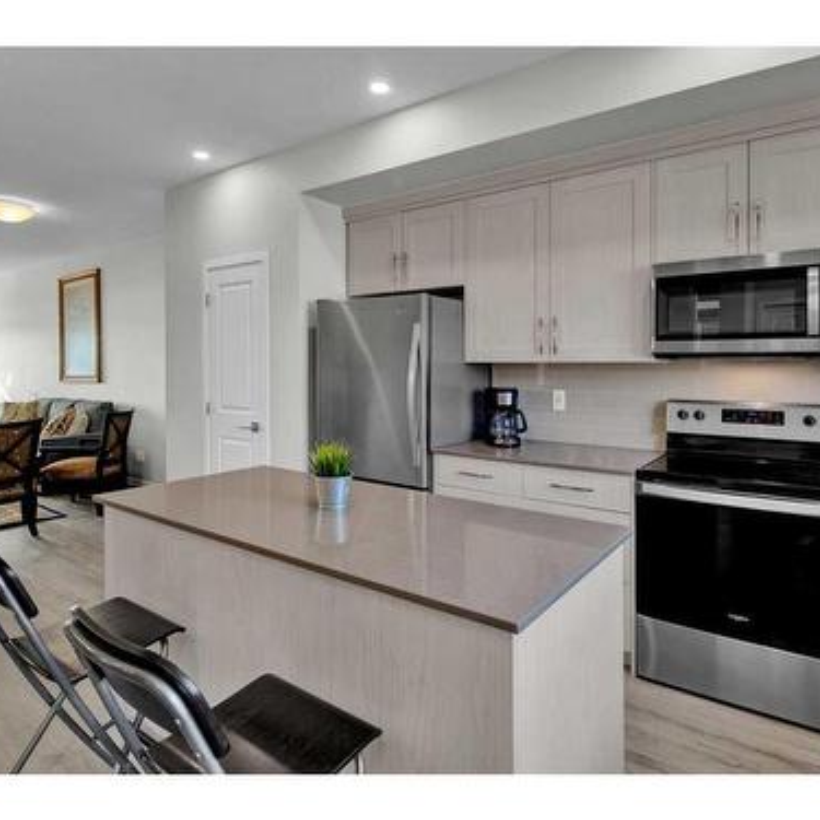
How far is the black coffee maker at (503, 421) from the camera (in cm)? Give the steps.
Opposite edges: (506, 387), (506, 448)
Real span ≈ 34.4 cm
Apparent span = 448 − 387 = 61 px
Focal length ≈ 610 px
Depth = focal length × real span ÷ apparent span = 610 × 34.4 ÷ 61 = 344.0 cm
